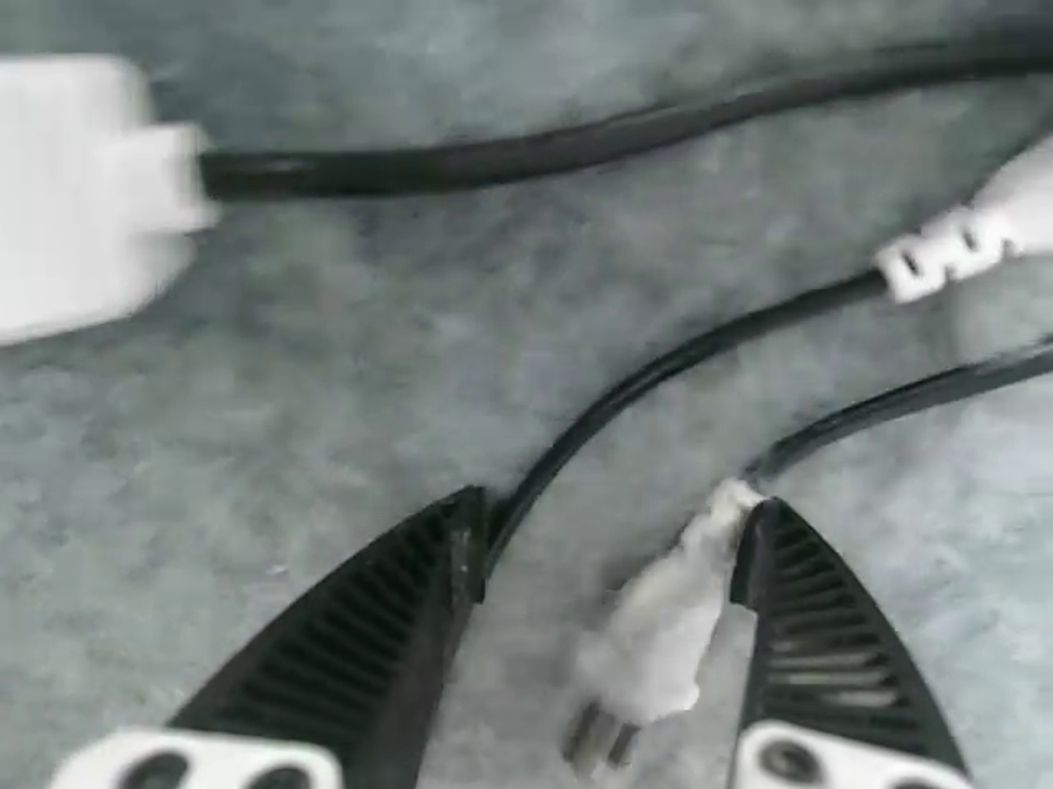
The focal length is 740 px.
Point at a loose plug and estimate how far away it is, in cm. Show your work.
Position in the image: (650, 659)
Edge pixels: (618, 591), (700, 661)
Apparent size = √((700 - 618)² + (661 - 591)²) = 108 px
True size ≈ 1.9 cm
Distance = focal length × true size / apparent size = 740 × 1.9 / 108 = 13.0 cm
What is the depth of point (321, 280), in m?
0.101
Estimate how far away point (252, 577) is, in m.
0.118
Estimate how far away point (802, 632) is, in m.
0.091
